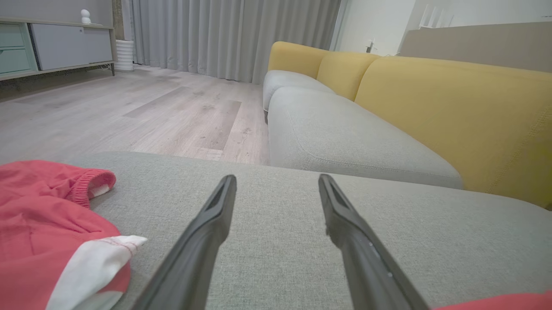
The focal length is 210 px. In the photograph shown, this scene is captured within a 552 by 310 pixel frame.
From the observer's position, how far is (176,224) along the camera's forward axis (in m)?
0.230

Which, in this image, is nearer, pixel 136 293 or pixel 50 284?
pixel 50 284

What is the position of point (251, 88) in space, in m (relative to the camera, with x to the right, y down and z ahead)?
(-0.353, -1.101, 3.064)

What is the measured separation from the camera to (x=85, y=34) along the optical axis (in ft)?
5.955

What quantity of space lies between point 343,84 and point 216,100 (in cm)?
122.7

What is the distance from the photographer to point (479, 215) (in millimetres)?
356

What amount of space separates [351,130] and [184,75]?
3049 millimetres

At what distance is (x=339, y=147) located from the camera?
0.608 m

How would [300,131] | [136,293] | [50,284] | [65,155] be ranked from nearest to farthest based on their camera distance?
[50,284]
[136,293]
[300,131]
[65,155]

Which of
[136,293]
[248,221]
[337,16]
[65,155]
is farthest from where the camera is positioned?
[337,16]

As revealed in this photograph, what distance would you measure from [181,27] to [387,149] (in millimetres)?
3621

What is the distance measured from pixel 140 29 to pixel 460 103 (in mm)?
3982

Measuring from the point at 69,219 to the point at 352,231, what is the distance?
250 mm

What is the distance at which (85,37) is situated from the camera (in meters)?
1.830

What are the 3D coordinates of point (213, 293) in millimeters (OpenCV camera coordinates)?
(-51, 106, 170)

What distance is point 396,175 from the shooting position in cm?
58.9

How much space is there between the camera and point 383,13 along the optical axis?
6.243ft

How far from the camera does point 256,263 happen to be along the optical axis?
0.203 metres

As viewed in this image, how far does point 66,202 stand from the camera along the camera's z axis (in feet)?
0.645

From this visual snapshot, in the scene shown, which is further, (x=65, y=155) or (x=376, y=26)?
(x=376, y=26)

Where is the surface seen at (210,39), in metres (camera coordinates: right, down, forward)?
(-0.993, -1.902, 3.168)

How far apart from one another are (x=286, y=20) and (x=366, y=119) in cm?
299.3

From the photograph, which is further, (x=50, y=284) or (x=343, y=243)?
(x=50, y=284)
